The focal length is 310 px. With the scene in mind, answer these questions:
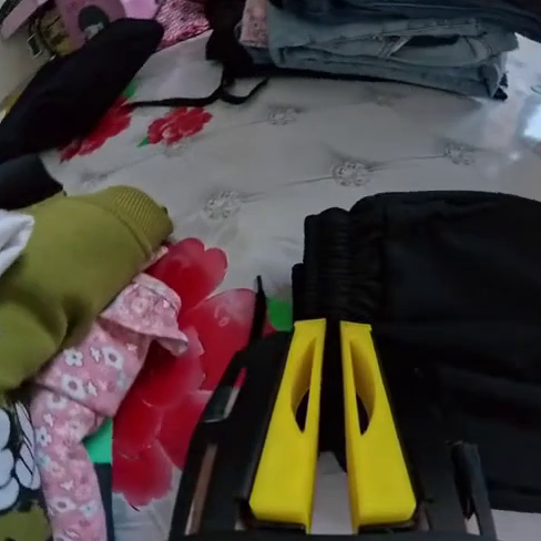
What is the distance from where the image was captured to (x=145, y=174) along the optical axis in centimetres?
34.2

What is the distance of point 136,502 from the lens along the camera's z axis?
18.4cm

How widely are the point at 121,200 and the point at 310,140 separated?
0.20m

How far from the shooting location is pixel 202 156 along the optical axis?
13.22 inches

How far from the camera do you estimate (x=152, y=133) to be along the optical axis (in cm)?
38.4

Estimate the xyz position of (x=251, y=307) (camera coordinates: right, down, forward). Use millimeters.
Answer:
(-15, 27, 236)

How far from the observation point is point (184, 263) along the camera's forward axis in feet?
0.88

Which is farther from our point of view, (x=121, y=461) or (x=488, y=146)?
(x=488, y=146)

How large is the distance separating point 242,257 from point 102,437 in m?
0.18

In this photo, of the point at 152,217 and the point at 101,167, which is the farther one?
the point at 101,167

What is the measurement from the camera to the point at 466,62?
0.29m

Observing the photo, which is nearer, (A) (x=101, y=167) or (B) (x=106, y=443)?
(B) (x=106, y=443)

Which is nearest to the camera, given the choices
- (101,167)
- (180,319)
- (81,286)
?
(81,286)

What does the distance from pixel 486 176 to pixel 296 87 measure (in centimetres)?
26.2

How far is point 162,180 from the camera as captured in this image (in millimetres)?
330

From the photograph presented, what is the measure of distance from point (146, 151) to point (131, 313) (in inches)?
9.74

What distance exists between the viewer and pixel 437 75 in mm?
332

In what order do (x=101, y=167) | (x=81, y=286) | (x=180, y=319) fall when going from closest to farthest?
(x=81, y=286) < (x=180, y=319) < (x=101, y=167)

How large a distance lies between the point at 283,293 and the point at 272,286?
0.035 feet

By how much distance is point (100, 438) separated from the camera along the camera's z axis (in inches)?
7.80

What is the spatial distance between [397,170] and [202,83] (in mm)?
320

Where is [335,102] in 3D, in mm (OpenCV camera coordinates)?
(69, -207, 352)

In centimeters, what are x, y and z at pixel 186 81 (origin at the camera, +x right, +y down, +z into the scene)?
(-13.9, -28.9, 44.0)
